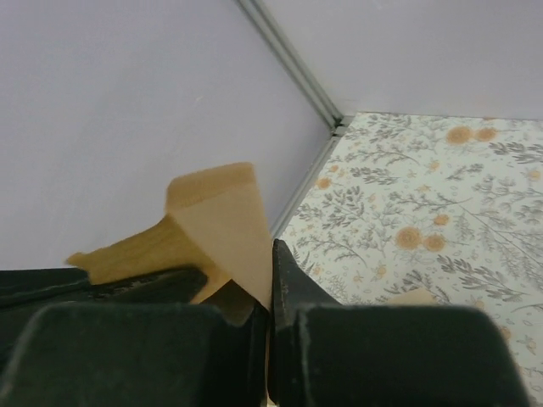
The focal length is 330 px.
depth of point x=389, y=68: 22 inches
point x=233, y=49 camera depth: 24 inches
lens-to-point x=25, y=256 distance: 19 inches
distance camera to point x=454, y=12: 16 inches
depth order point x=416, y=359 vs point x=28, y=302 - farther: point x=28, y=302
